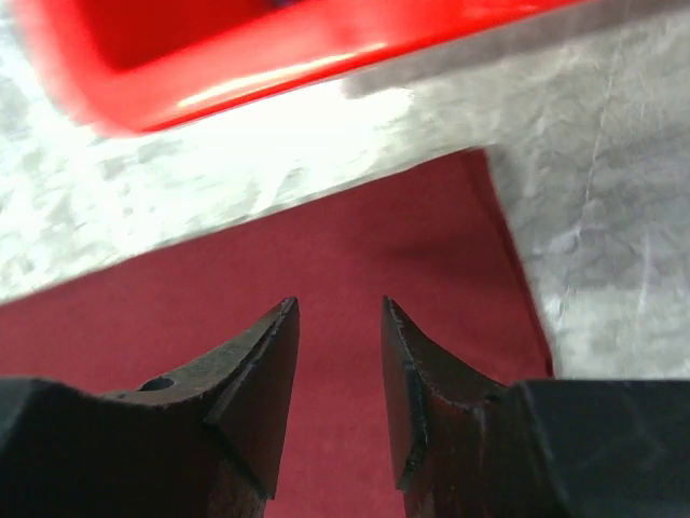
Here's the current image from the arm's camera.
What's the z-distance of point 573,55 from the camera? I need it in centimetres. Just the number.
13.0
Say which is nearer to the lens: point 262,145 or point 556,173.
point 556,173
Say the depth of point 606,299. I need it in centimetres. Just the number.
15.3
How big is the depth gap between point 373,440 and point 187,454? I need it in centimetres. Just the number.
16.0
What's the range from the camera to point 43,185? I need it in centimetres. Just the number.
23.0
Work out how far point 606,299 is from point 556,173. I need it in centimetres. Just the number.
5.0
